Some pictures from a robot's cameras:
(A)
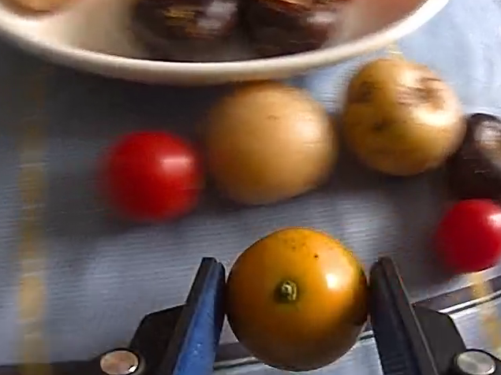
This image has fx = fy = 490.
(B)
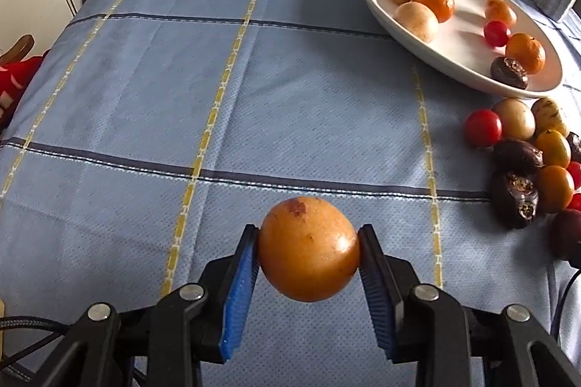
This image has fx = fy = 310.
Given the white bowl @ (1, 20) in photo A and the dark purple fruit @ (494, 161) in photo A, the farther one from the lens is the dark purple fruit.
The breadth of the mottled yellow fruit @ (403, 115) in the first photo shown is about 5 cm.
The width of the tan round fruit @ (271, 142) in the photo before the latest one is 4 cm.
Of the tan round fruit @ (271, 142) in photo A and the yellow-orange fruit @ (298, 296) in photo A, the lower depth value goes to the yellow-orange fruit.
